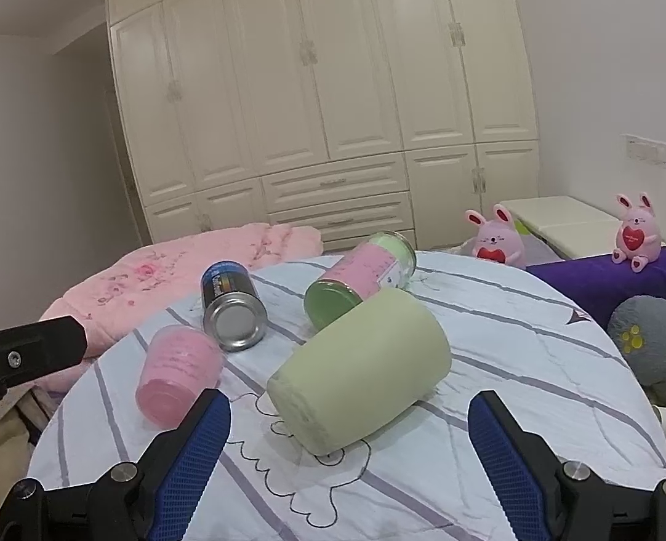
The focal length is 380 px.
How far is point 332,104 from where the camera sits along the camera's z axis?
1853 millimetres

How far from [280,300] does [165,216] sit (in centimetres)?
197.0

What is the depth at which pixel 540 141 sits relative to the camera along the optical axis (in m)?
1.772

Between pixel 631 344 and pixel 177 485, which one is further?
pixel 631 344

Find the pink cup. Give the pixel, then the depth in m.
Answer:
[175, 370], 0.256 m

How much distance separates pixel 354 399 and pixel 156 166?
7.299ft

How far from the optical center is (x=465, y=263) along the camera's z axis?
448 mm

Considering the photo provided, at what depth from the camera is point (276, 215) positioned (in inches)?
82.43

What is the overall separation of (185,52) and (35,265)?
1734 mm

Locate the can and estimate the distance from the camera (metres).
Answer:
[232,302], 0.349 metres

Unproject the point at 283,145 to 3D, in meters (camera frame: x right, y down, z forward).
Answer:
(-0.267, -0.670, 1.952)

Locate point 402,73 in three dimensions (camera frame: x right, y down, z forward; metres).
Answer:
(0.347, -1.027, 1.762)

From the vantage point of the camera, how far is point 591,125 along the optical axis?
4.049 ft

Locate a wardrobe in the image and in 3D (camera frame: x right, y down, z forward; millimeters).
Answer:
[324,90], at (-50, -942, 1827)

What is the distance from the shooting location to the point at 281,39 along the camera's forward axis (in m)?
1.734

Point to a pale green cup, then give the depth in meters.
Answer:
[361, 368], 0.209 meters

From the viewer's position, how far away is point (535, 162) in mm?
1845

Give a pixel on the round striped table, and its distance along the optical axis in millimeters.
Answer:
(416, 522), 158 millimeters

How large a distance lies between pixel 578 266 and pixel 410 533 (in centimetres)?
71.0

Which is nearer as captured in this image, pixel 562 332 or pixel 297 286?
pixel 562 332

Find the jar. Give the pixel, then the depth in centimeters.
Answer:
(361, 276), 33.4 centimeters

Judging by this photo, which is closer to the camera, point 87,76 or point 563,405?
point 563,405

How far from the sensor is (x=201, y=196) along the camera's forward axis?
6.831ft
